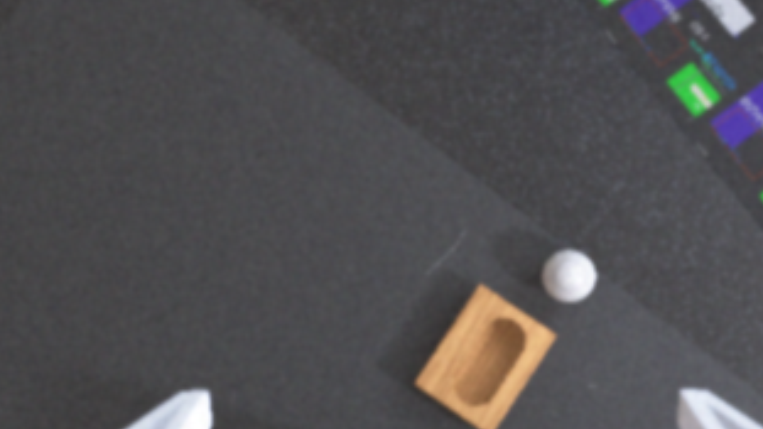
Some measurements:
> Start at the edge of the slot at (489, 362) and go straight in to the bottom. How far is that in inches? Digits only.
0.5
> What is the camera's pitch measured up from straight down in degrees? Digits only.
9
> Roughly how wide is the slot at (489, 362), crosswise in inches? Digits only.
0.9
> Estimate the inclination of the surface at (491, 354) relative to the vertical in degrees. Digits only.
90
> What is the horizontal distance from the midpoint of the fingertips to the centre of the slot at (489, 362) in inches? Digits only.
0.5
